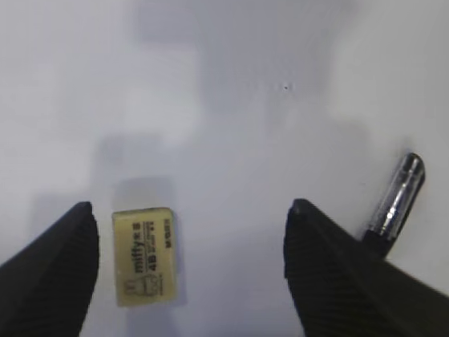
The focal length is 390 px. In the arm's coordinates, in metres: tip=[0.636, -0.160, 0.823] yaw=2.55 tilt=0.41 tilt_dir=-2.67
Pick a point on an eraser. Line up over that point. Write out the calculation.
Eraser: at (144, 254)
Where the gripper would land: (168, 186)
Offset right in the picture ≈ -0.011 m
Offset up in the picture ≈ -0.021 m
Picture right, in the arm's axes = (cos(yaw), sin(yaw)) = (cos(2.55), sin(2.55)) = (-0.830, 0.558)
Picture up, in the arm's axes = (-sin(yaw), cos(yaw)) = (-0.558, -0.830)
Move = offset right × picture right + offset up × picture up = -0.011 × (-0.830, 0.558) + (-0.021) × (-0.558, -0.830) = (0.021, 0.011) m
Target = tip + move = (0.636, -0.160) + (0.021, 0.011) = (0.657, -0.149) m
Length of the move = √(0.021² + 0.011²) = 0.024 m
Already lined up (within 0.02 m)? 0.024 ≥ 0.02, so no
